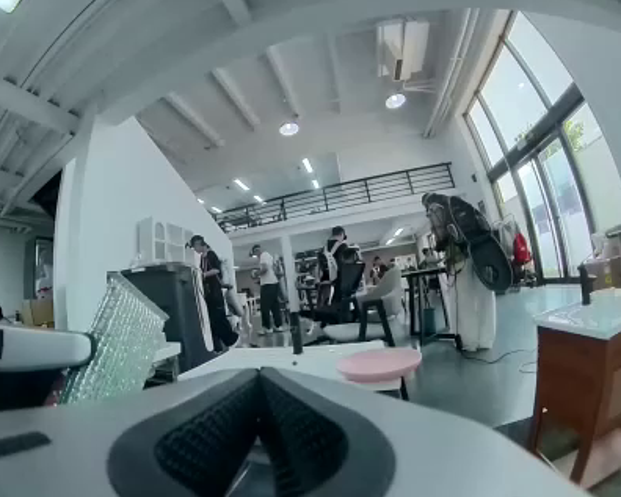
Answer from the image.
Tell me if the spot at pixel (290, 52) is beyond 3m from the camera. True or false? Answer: true
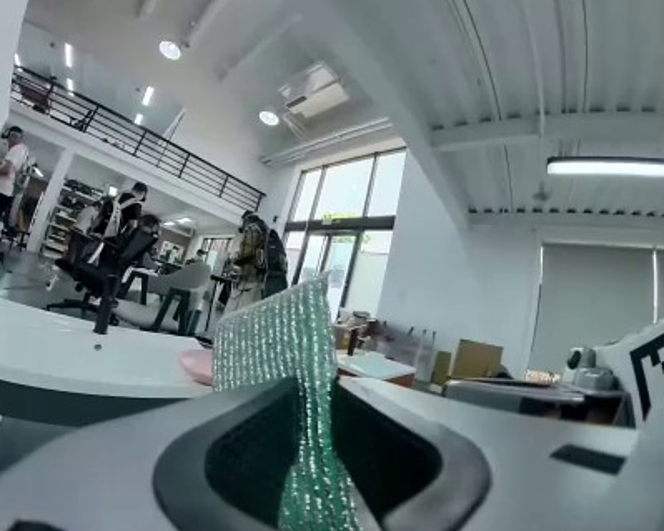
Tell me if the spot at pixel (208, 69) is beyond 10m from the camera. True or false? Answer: false
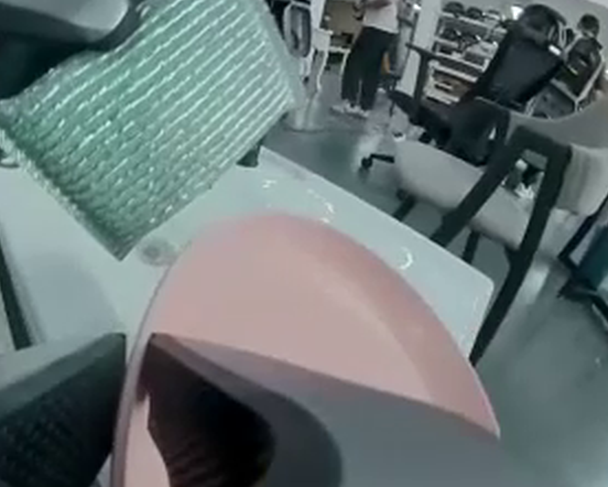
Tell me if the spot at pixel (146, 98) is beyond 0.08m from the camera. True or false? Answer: true
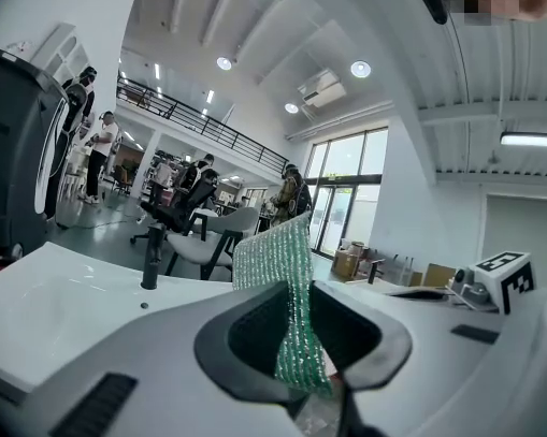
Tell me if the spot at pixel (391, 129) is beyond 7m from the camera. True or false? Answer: false
